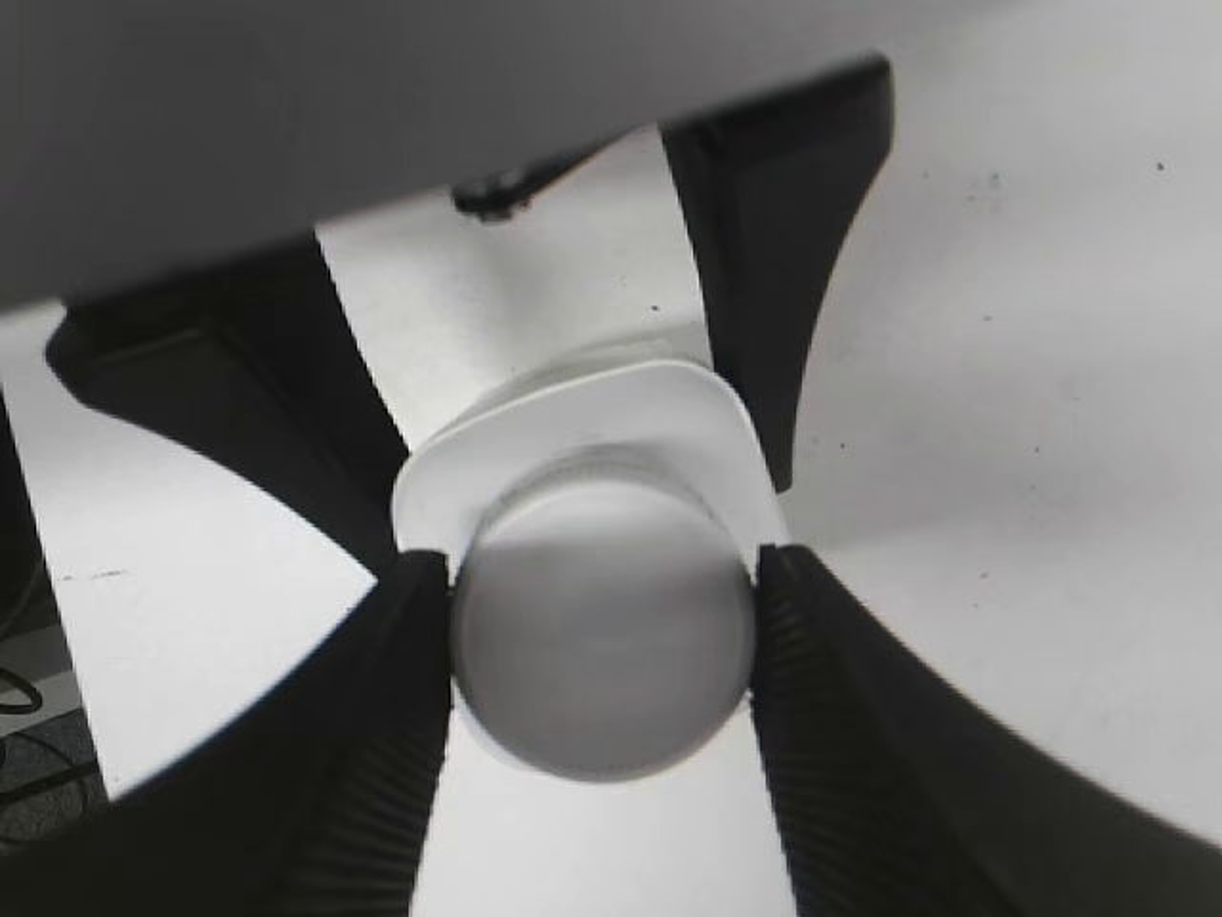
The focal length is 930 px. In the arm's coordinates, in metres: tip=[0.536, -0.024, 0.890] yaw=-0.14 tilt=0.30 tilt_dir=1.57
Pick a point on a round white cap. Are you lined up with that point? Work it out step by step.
Round white cap: at (602, 623)
Going straight down, the gripper lands at: (606, 620)
Error right in the picture ≈ 0.000 m
Error up in the picture ≈ 0.001 m
Picture right, in the arm's axes = (cos(yaw), sin(yaw)) = (cos(-0.14), sin(-0.14)) = (0.990, -0.140)
Picture up, in the arm's axes = (-sin(yaw), cos(yaw)) = (0.140, 0.990)
Move = error right * picture right + error up * picture up = 0.000 * (0.990, -0.140) + 0.001 * (0.140, 0.990) = (0.000, 0.001) m
Target = tip + move = (0.536, -0.024) + (0.000, 0.001) = (0.536, -0.023) m
Length of the move = sqrt(0.000^2 + 0.001^2) = 0.001 m
Lined up (within 0.02 m)? 0.001 < 0.02, so yes
